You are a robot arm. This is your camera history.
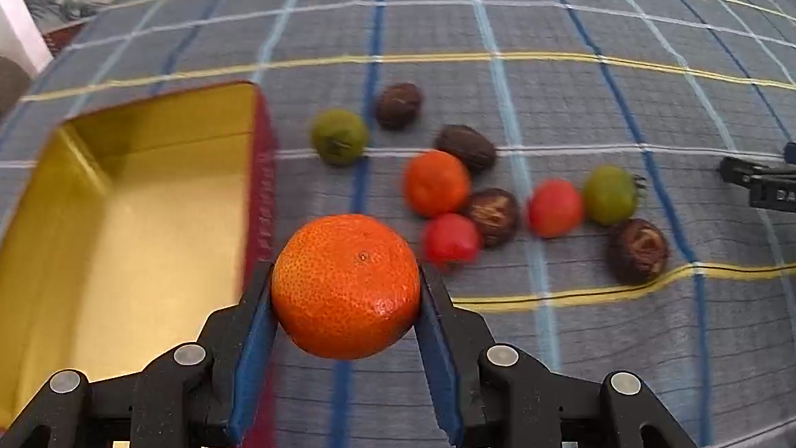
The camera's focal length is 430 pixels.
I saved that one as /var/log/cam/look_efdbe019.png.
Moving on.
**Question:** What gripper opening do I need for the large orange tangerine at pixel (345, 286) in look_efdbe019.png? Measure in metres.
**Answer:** 0.038m

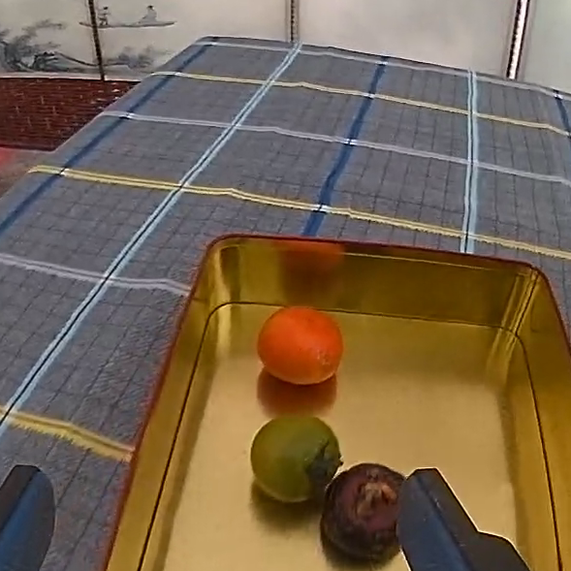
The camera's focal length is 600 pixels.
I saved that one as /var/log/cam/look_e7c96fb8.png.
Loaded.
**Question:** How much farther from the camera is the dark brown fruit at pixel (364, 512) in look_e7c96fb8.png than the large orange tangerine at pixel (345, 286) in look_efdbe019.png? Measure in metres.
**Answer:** 0.115m

